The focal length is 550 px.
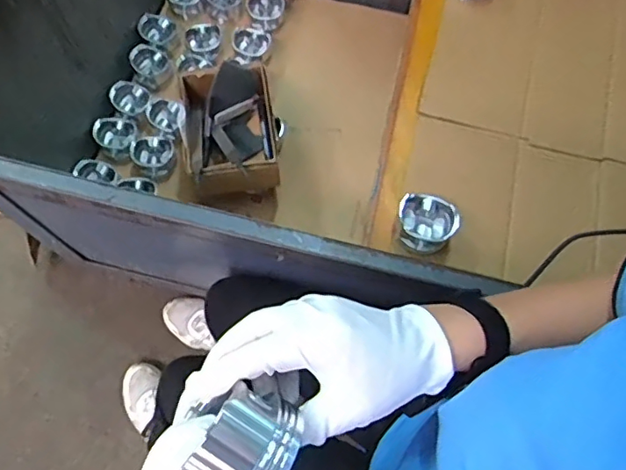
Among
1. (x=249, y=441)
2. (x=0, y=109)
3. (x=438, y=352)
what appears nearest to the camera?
(x=249, y=441)

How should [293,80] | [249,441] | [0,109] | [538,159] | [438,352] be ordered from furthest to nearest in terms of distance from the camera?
[293,80], [538,159], [0,109], [438,352], [249,441]

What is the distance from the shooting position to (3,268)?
119.8cm

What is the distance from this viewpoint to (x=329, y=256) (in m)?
0.541

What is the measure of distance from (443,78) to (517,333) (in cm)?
64.2

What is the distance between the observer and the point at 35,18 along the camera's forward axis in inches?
29.99

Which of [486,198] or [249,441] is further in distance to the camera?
[486,198]

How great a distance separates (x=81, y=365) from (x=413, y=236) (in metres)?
0.802

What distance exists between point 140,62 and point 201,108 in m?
0.203

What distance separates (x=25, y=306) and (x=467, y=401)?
1105 mm

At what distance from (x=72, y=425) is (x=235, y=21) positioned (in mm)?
881

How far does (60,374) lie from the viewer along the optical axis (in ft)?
3.730

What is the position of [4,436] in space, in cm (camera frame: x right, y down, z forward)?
(-62.1, 40.5, 110.0)

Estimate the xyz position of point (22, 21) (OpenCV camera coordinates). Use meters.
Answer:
(-0.396, -0.291, 0.738)

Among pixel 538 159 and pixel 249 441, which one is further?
pixel 538 159

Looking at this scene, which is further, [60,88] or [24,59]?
[60,88]

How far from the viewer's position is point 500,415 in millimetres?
304

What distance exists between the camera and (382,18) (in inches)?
45.63

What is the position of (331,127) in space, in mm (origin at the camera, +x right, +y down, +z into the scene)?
(36, -208, 1063)

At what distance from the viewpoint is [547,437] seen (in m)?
0.284

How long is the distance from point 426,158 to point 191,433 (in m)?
0.543

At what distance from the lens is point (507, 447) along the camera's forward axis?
0.950ft

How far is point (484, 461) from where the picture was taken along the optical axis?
293 mm
